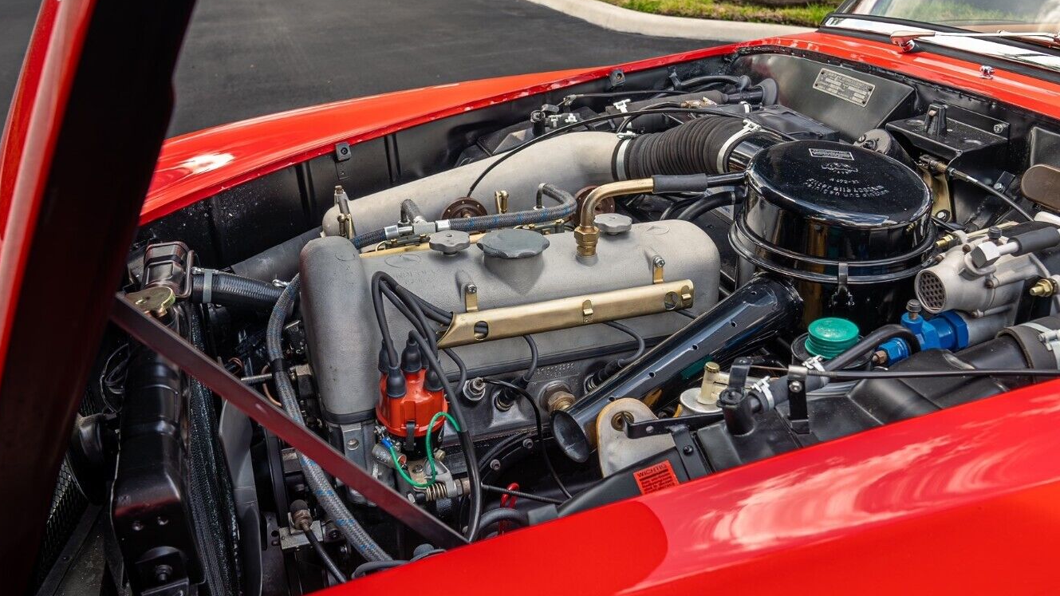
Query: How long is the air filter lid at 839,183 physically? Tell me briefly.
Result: Looks like 0.8 ft.
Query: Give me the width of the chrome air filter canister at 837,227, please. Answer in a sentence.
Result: It measures about 0.8 ft.
